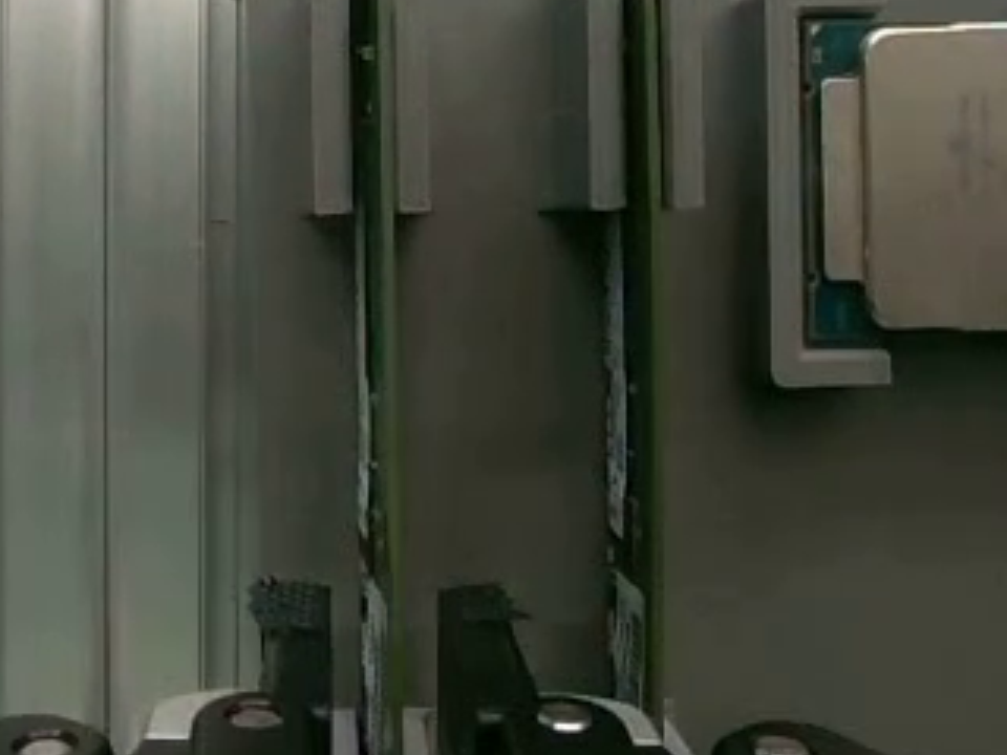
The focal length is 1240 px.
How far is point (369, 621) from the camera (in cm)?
17.4
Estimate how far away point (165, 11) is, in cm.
19.3
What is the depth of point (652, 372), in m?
0.164
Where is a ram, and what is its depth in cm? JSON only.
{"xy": [369, 284], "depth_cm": 16.7}
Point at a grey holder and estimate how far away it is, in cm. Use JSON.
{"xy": [904, 567], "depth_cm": 18.7}
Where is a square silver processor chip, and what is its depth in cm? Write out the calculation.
Pixel: (989, 177)
Endpoints: (995, 23), (995, 328)
Apparent size = 328 - 23 = 305 px
Physical size ~ 4.3 cm
Distance from the camera = focal length * physical size / apparent size = 1240 * 4.3 / 305 = 17.5 cm
